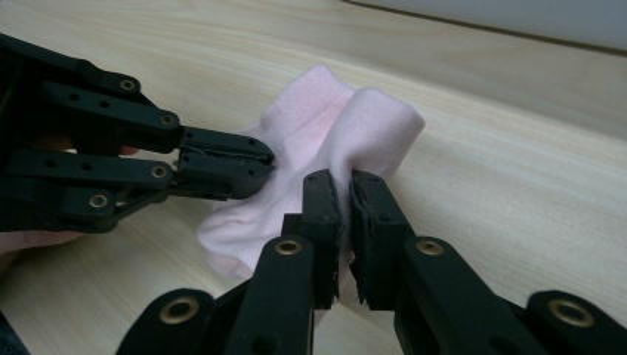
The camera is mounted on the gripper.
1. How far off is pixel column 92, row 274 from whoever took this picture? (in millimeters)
176 millimeters
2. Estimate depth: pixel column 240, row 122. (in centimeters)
19.2 centimeters
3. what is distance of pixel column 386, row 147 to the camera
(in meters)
0.109 meters
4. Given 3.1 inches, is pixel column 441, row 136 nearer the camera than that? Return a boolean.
false
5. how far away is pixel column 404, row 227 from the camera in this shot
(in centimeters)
7.4 centimeters
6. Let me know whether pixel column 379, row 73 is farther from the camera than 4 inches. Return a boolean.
true
